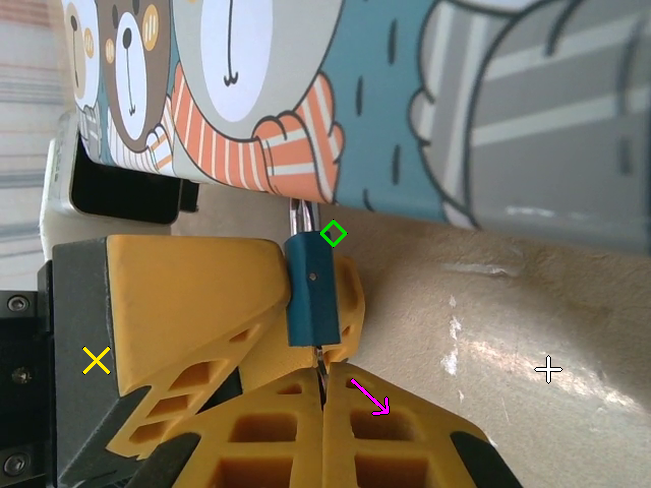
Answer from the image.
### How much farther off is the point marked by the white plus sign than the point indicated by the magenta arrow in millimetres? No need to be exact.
29

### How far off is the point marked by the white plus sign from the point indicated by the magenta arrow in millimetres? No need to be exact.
54

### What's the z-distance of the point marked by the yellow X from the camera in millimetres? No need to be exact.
82

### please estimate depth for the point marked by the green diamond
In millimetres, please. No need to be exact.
157

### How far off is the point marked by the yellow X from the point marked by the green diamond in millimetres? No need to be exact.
95

